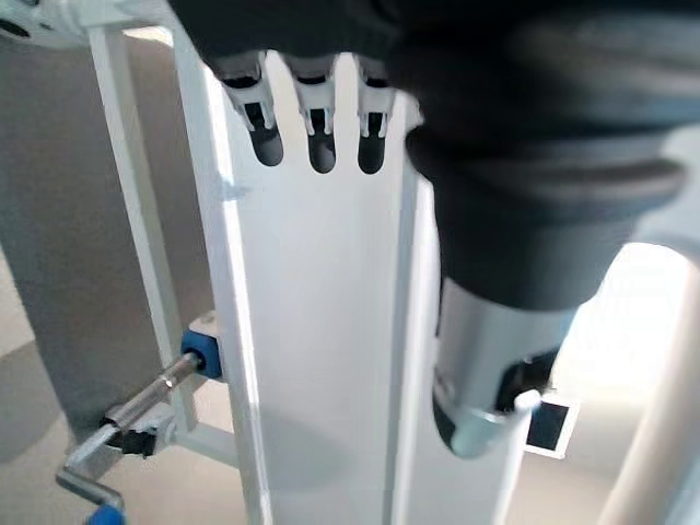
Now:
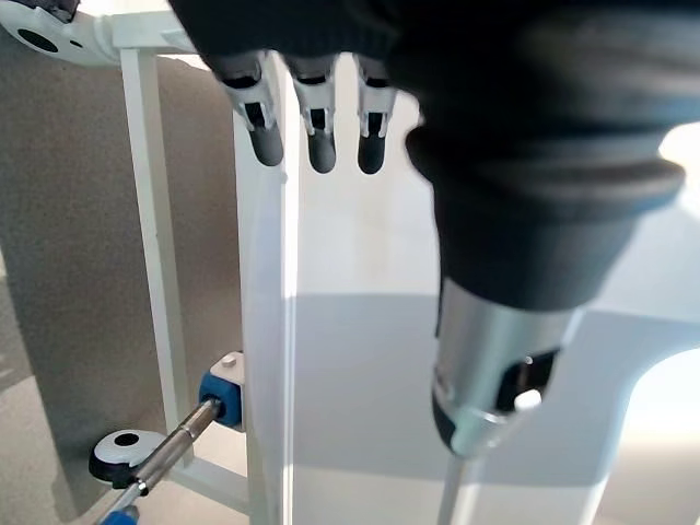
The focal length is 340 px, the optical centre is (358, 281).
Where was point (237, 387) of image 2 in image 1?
[214, 340]
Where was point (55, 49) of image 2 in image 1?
[26, 34]
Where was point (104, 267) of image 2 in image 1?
[98, 247]
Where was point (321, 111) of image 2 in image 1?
on the gripper
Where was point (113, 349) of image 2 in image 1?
[114, 325]
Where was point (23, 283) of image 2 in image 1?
[21, 263]
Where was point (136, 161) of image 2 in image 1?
[113, 138]
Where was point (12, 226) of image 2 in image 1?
[6, 209]
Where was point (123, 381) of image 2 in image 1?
[127, 356]
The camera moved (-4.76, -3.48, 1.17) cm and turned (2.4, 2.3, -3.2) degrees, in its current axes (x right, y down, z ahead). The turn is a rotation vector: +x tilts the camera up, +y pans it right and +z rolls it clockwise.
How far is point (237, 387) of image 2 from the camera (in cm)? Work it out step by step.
Match in image 1: (214, 340)
Lens distortion: small
With the camera's turn undone = (214, 340) rotated by (-2.4, -2.3, 3.2) degrees = (193, 347)
Parallax in x = 193 - 237 = -44 px
Pixels from centre = 193 - 358 = -165 px
Depth = (focal length × move right - pixels from centre × move ahead) / parallax = (340 × (-4.76) - (-165) × 1.17) / (-44) = (-1618.4 - (-193.05)) / (-44) = -1425.35 / (-44) = 32.4 cm
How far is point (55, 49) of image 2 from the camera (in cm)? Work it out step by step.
Match in image 1: (26, 34)
Lens distortion: too large to triangulate
Depth by eye ≈ 36.6 cm
